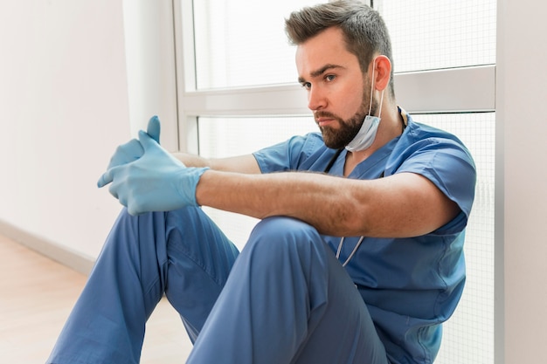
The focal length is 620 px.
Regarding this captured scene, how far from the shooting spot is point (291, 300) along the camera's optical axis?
103 centimetres

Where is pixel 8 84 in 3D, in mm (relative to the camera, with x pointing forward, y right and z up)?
(3576, -1523, 562)

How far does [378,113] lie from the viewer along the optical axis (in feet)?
4.55

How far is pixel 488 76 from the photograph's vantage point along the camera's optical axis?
1335 mm

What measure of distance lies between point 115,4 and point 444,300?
1.79 metres

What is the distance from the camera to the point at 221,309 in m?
1.06

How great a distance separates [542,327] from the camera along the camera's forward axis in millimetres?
1228

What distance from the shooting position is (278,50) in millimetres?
2121

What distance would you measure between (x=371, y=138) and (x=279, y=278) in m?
0.48

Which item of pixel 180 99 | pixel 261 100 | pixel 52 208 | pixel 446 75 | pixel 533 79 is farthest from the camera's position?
pixel 52 208

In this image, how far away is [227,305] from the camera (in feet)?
3.46

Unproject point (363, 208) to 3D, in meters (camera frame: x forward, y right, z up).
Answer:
(1.12, 0.16, -0.05)

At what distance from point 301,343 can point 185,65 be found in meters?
1.65

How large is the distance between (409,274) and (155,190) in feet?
1.76

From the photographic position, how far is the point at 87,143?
9.24ft

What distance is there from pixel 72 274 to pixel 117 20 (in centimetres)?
120

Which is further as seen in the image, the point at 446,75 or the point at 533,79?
the point at 446,75

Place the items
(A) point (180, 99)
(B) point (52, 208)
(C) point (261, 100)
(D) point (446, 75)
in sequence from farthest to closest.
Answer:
(B) point (52, 208)
(A) point (180, 99)
(C) point (261, 100)
(D) point (446, 75)

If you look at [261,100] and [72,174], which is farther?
[72,174]

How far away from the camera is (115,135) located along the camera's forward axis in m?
2.58

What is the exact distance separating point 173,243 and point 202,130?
1271 mm

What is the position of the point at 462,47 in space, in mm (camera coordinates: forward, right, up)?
(1469, 446, 317)

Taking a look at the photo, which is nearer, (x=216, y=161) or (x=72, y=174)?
(x=216, y=161)
